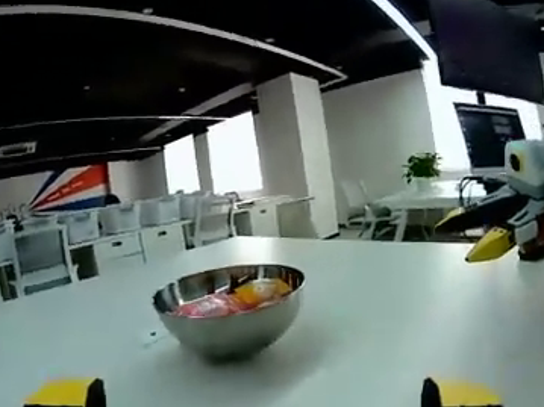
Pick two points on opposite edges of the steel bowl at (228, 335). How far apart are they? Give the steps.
True span ~ 16.5 cm
Opposite edges: (164, 326), (301, 299)
Span in the image = sqrt((301 - 164)**2 + (326 - 299)**2) = 140 px
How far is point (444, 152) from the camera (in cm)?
402.1
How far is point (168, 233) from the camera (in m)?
2.582
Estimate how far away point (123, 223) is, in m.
2.352
